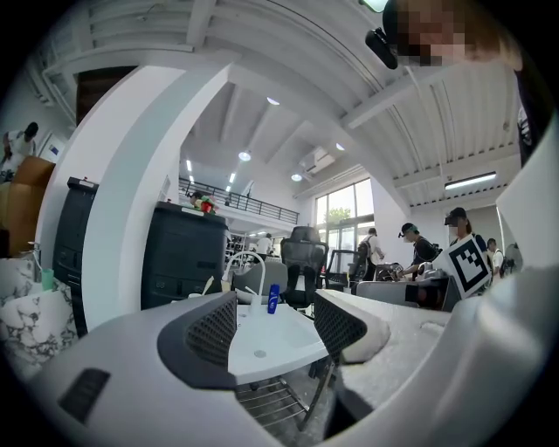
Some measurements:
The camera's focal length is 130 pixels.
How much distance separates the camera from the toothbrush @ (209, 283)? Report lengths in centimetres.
56.8 cm.
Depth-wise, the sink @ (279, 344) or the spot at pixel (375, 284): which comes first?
The spot at pixel (375, 284).
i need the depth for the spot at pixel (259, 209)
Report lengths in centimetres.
672.6 cm.
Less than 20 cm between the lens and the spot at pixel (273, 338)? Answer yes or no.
No.
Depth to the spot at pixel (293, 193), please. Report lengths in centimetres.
760.8 cm.
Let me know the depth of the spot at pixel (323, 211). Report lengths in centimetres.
660.7 cm.
